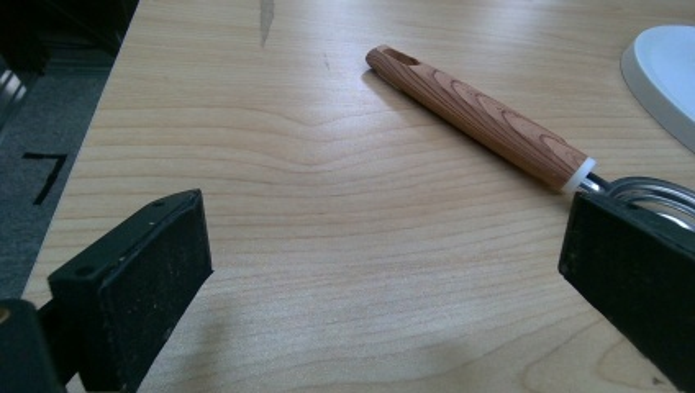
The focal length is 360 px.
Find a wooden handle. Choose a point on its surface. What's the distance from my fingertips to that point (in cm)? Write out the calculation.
Where the fingertips would meet: at (379, 203), depth ≈ 11.2 cm
Wooden handle: at (535, 149), depth ≈ 15.3 cm
Forward = object depth − fingertip depth = 15.3 − 11.2 = 4.1 cm
Right of the fingertips ≈ 7.1 cm
Down from the fingertips ≈ -2.2 cm
Total distance = √(forward² + right² + down²) = √(4.1² + 7.1² + (-2.2)²) = 8.5 cm
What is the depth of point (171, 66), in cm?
17.8
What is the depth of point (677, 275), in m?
0.062
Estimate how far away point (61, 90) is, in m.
1.122
